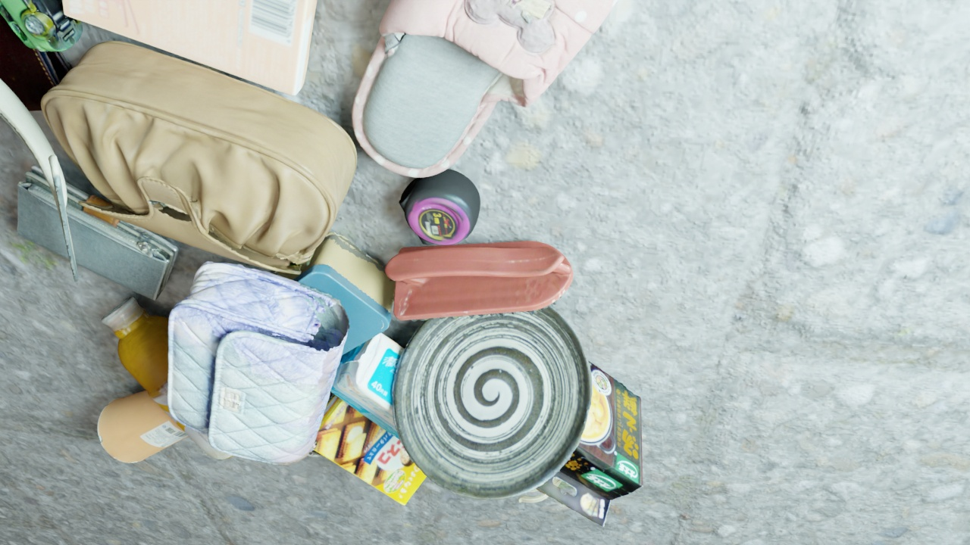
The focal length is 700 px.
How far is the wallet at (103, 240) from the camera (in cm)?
61.3
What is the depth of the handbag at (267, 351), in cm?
59.3
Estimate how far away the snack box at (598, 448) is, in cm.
63.9
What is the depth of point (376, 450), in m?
0.726
